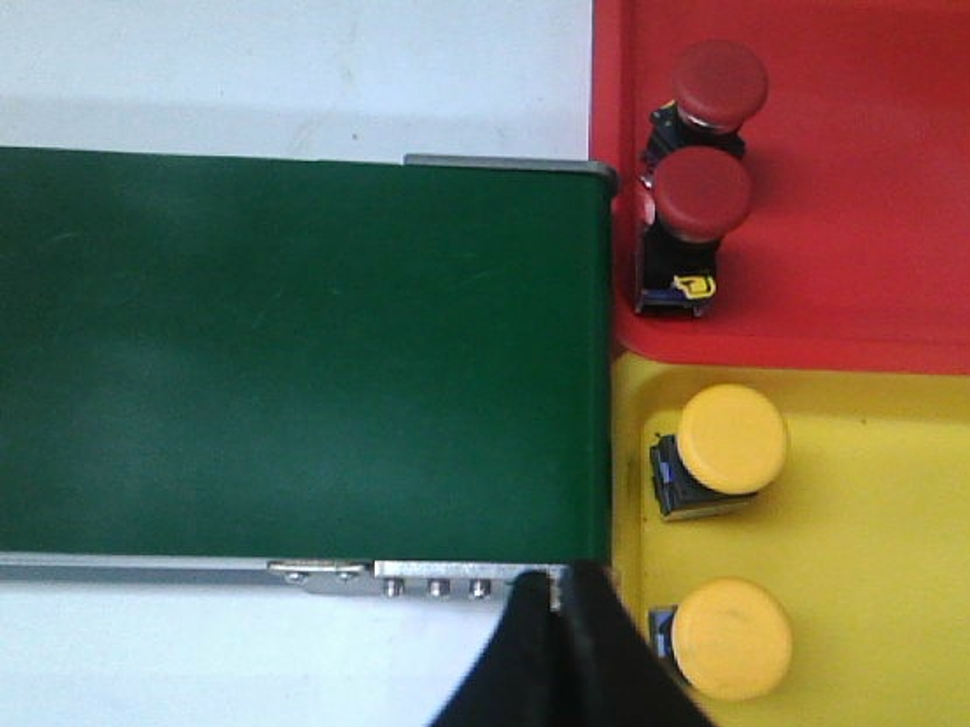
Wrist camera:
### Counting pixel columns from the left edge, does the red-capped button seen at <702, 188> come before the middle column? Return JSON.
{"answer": "no"}

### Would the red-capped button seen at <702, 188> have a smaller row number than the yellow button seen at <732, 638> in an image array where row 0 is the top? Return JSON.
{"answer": "yes"}

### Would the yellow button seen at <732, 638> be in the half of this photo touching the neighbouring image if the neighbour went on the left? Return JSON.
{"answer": "no"}

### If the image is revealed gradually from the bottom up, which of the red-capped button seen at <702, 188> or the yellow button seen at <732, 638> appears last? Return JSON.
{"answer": "the red-capped button"}

